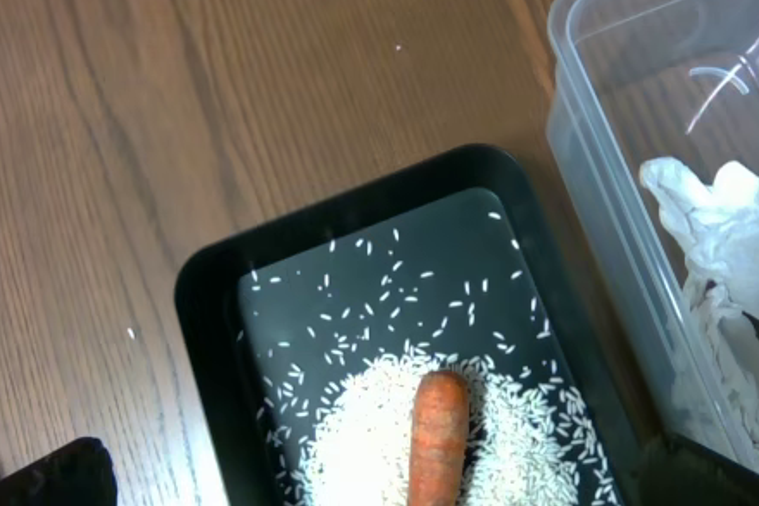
Q1. the carrot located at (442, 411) or the black tray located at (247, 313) closer to fingers
A1. The carrot.

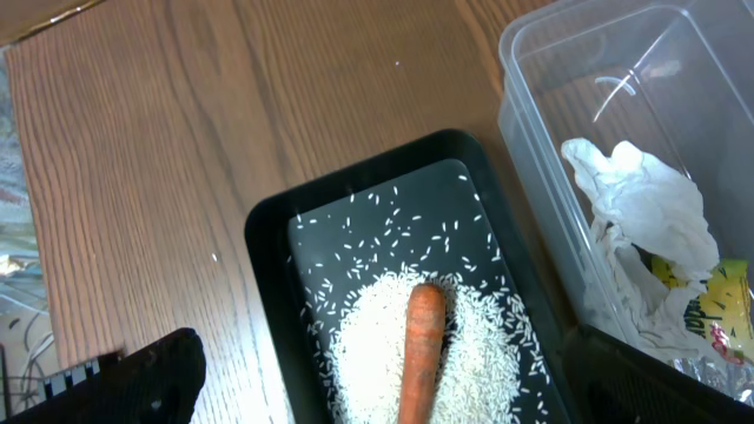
Q2. the carrot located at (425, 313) or the black tray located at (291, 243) closer to fingers
A2. The carrot.

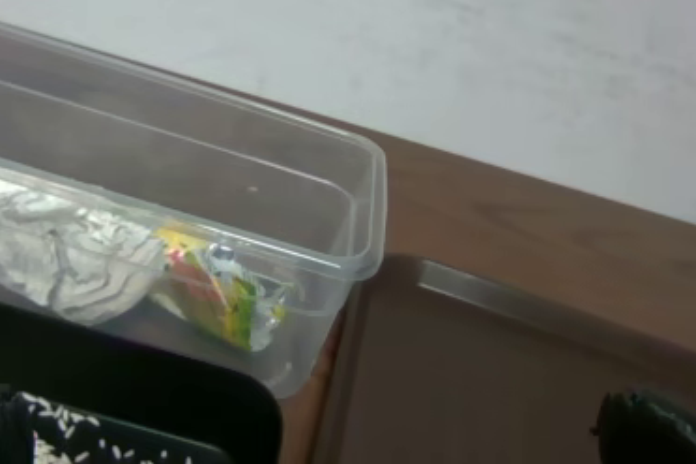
Q3. the brown serving tray located at (479, 369) or the black tray located at (174, 406) closer to fingers
A3. The black tray.

